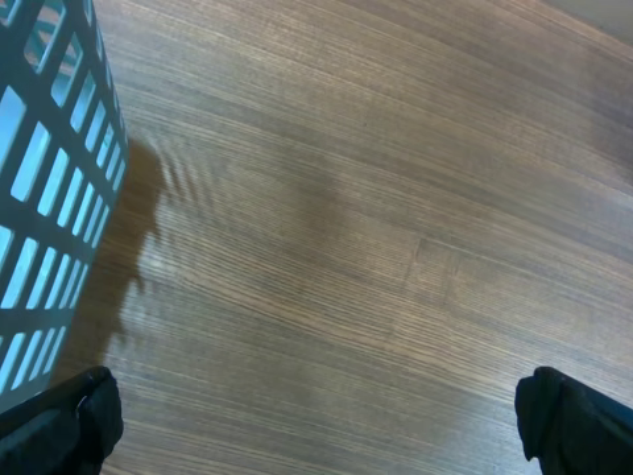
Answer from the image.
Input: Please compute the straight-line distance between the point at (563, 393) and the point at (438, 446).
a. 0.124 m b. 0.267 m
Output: b. 0.267 m
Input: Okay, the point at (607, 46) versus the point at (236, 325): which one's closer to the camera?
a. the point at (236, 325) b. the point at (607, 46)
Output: a. the point at (236, 325)
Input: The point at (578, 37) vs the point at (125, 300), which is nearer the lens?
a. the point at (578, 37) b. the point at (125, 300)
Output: b. the point at (125, 300)
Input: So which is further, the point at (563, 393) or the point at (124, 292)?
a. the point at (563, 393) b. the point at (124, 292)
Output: b. the point at (124, 292)
